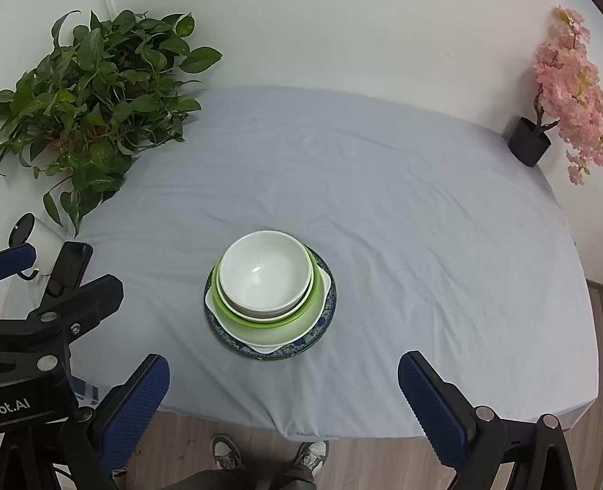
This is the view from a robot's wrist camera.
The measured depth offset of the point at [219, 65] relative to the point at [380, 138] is 12.7 centimeters.
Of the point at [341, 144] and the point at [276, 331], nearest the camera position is the point at [276, 331].
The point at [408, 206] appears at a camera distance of 42.6 centimeters.
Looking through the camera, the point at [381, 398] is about 28.0 centimeters away.
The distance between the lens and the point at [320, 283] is 31.6 centimeters.
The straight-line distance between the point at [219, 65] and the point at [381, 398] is 85.0 centimeters.
